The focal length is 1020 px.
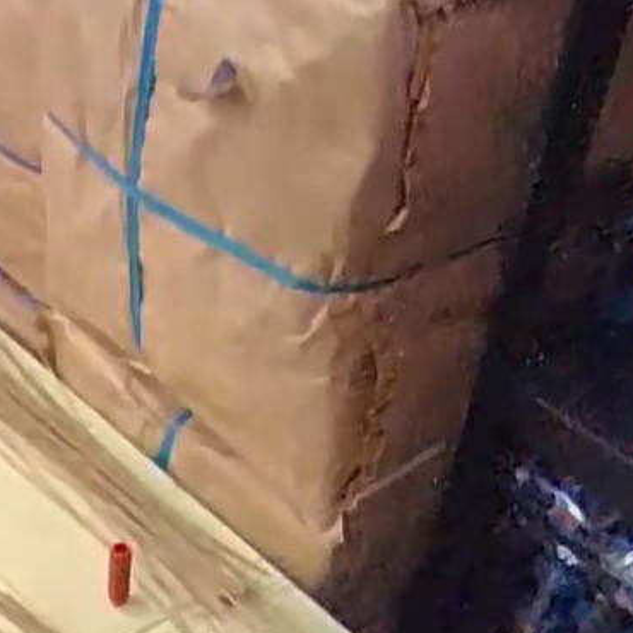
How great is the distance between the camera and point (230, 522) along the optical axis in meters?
0.863

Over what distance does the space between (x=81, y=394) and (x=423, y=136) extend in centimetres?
49.0

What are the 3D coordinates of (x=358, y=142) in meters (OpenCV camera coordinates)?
(0.025, -0.104, 0.617)

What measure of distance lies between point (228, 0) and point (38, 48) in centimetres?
36.0

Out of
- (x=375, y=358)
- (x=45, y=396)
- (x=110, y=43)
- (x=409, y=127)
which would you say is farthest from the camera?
(x=45, y=396)

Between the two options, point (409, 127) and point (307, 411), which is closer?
point (409, 127)

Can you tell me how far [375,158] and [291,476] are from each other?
28.8cm

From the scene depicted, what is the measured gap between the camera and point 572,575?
0.910 metres

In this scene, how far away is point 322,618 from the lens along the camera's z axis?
78.9 centimetres

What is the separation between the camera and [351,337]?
26.84 inches

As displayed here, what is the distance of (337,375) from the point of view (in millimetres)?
710

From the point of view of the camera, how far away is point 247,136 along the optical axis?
647 millimetres

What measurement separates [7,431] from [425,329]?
1.358 ft

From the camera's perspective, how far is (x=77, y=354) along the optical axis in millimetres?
968

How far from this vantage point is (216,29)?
690 millimetres

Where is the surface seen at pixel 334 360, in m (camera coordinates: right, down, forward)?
(0.012, 0.030, 0.698)

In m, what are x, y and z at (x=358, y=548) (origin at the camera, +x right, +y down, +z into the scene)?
(0.033, 0.184, 0.810)

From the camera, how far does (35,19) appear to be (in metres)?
0.940

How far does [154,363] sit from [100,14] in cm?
29.3

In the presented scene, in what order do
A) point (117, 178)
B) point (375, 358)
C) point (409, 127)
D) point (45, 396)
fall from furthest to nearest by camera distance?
point (45, 396) → point (117, 178) → point (375, 358) → point (409, 127)

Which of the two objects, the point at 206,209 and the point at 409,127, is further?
the point at 206,209
